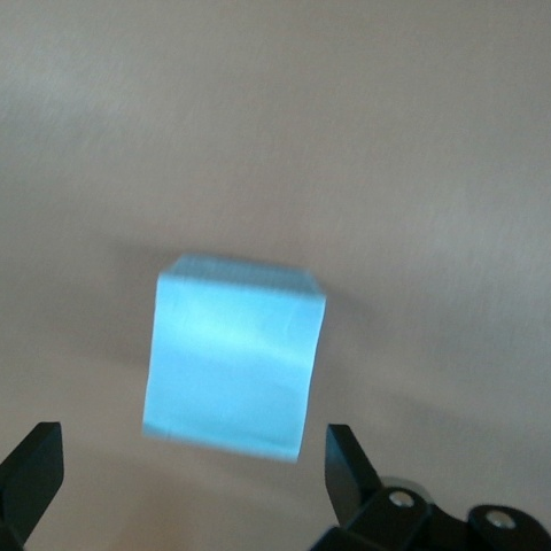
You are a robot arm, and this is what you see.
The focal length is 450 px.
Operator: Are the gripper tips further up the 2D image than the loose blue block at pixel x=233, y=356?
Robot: no
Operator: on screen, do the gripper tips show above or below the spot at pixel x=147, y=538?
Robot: above
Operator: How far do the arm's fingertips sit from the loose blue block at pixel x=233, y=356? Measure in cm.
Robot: 3.9
